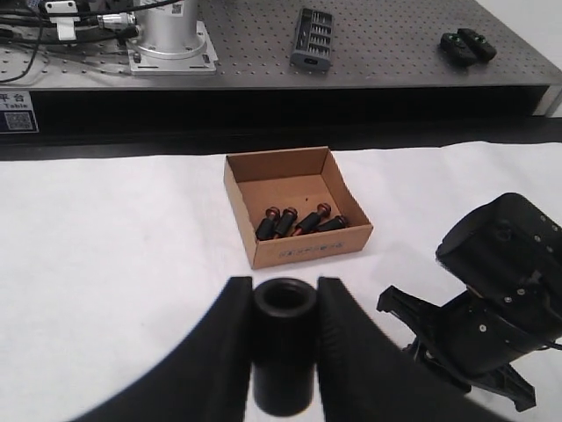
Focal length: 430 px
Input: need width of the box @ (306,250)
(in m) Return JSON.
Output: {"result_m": 0.157}
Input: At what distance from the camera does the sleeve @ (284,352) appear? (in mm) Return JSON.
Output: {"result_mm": 105}
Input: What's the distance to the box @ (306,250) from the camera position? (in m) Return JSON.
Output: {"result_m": 0.516}
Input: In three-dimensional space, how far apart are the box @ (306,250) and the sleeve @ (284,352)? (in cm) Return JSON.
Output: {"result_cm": 41.3}
